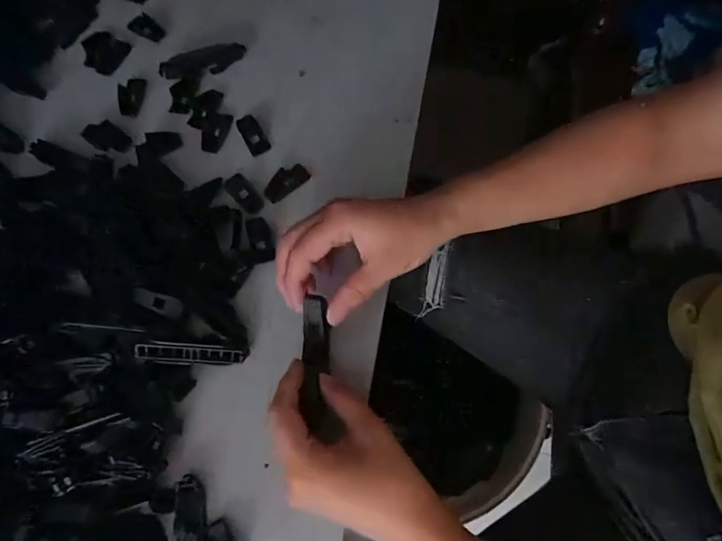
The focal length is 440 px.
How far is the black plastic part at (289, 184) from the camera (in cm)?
38.4
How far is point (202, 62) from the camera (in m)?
0.410
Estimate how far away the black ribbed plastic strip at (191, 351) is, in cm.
32.5
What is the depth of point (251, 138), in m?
0.395
